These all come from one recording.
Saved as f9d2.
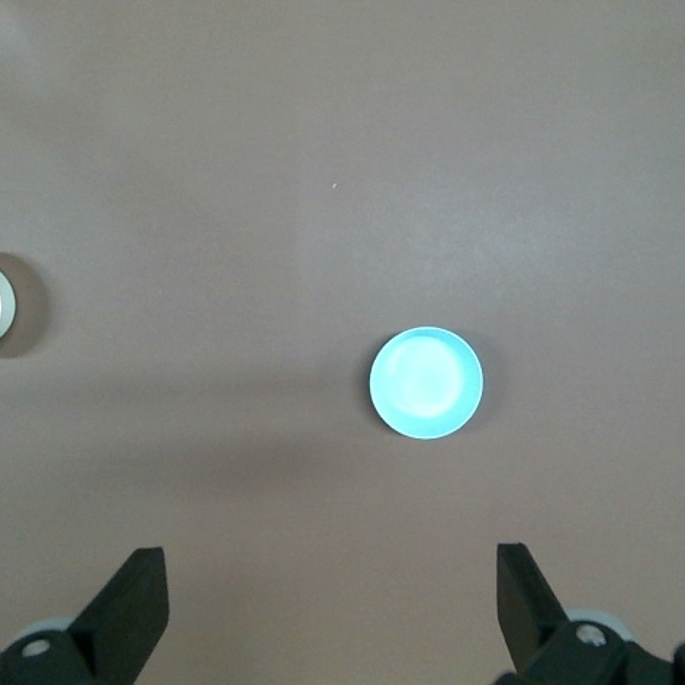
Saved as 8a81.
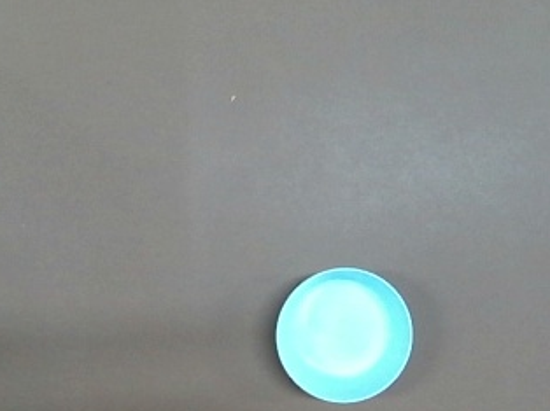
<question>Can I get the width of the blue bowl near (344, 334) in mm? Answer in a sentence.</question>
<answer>The blue bowl near (344, 334) has a width of 125 millimeters.</answer>
